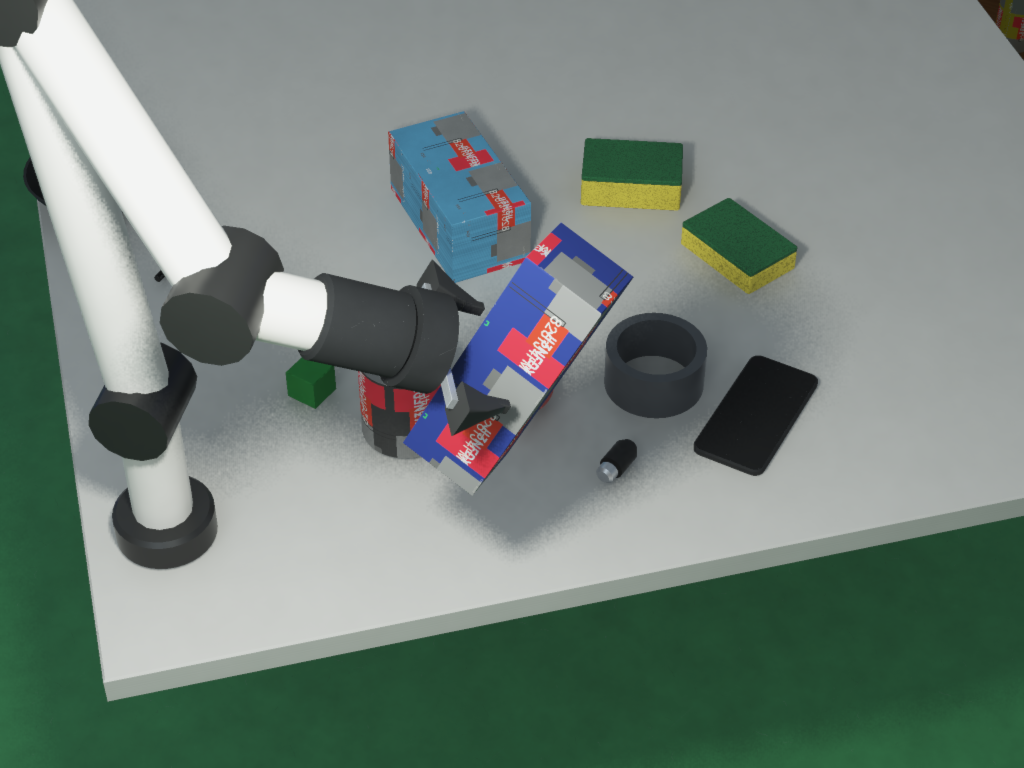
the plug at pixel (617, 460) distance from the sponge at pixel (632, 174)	0.40 metres
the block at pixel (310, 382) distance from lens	1.84 metres
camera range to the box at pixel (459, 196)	1.97 metres
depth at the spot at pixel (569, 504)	1.78 metres
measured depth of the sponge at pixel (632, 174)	2.06 metres
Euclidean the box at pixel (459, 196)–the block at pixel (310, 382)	0.27 metres
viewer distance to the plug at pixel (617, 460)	1.79 metres
